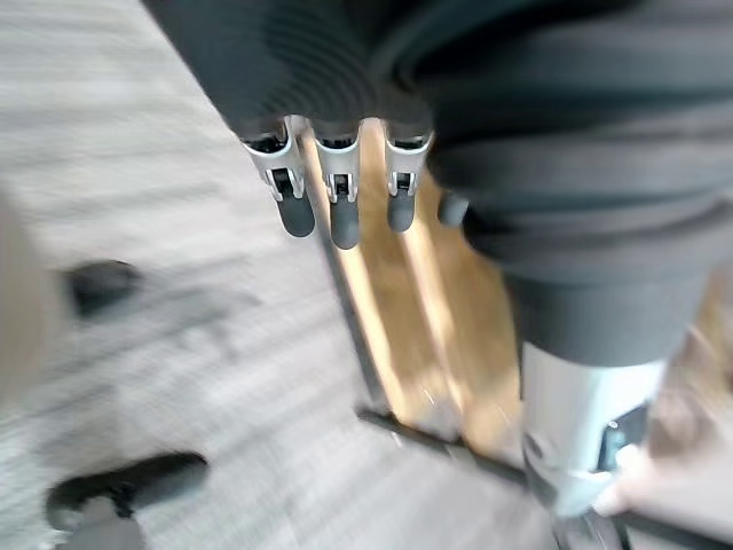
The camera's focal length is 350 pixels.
In this photo, of point (x=635, y=375) and point (x=332, y=165), the one closer to the camera is point (x=635, y=375).
Between point (x=565, y=186) and point (x=206, y=283), the more distant from the lens is point (x=206, y=283).
Along the camera's viewing axis, point (x=583, y=432) is 0.123 m out.
From where the picture was taken, point (x=265, y=386) is about 0.617 m away.
Point (x=56, y=205) appears at a camera distance of 0.473 m.
The segment joining point (x=56, y=205) and point (x=265, y=386) has a length of 0.406 m.
